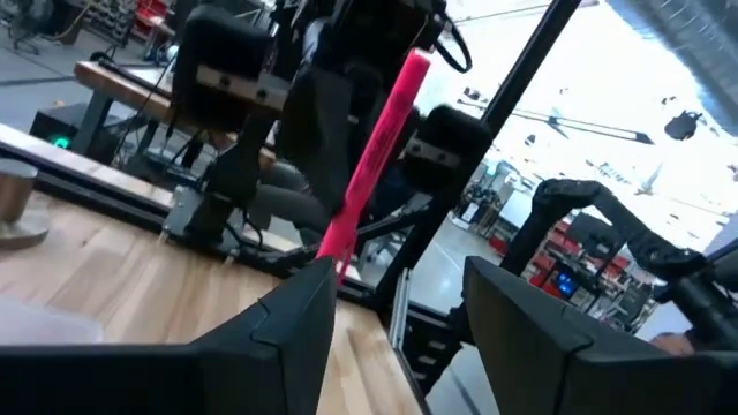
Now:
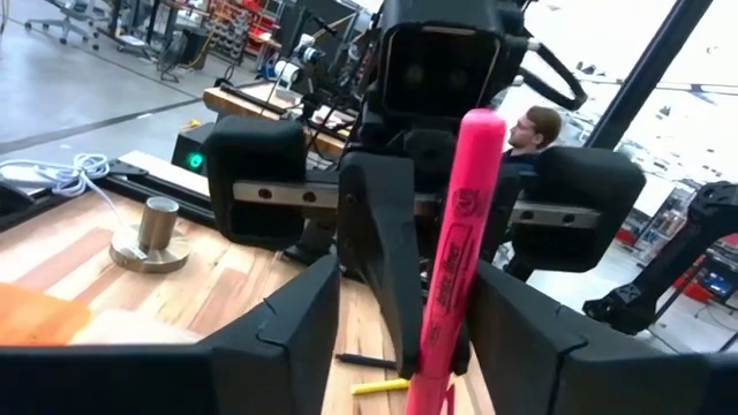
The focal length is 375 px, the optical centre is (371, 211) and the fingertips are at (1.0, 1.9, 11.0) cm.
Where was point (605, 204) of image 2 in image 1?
[465, 151]
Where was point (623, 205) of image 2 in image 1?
[476, 154]
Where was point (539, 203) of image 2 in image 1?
[425, 142]
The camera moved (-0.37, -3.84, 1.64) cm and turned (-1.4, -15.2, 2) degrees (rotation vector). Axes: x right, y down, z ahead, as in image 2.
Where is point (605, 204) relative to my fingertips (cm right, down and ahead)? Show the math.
In image 1: (465, 151)
Lens distortion: small
With the camera's turn undone = (465, 151) rotated by (1.4, 15.2, -2) degrees = (579, 129)
Shift in y = 129 - 204 = -75 px
Pixels from centre = 129 - 211 = -82 px
Depth = (focal length * move down - pixels from centre * move ahead) / shift = (375 * (-3.84) - (-82) * 1.64) / (-75) = (-1440 - (-134.48)) / (-75) = -1305.52 / (-75) = 17.4 cm
Right of the camera ≈ 11.0 cm
Down from the camera ≈ -0.3 cm
From the fingertips = (right, down, depth) - fingertips = (11.0, -0.3, 17.4) - (1.0, 1.9, 11.0) = (10.0, -2.2, 6.4) cm
Between the fingers? no
